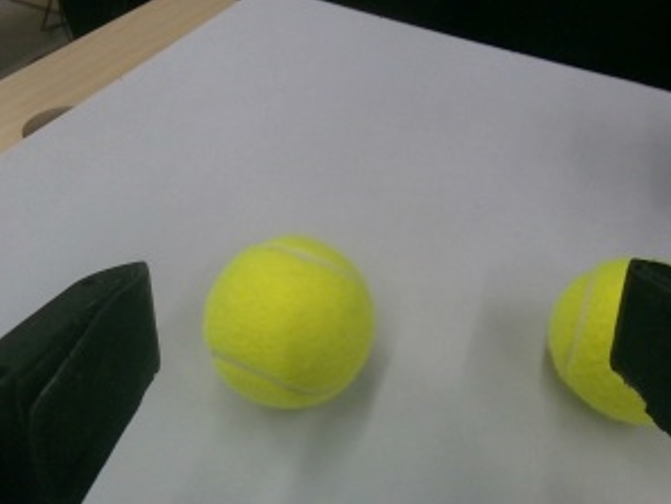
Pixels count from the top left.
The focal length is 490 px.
(1) Estimate depth: the spot at 541,123.
Solution: about 14.0 inches
(2) From this vantage point, how far off is the spot at 660,482?
Solution: about 7.8 inches
(3) At what distance from the camera does the spot at 556,288 appear?
Solution: about 10.2 inches
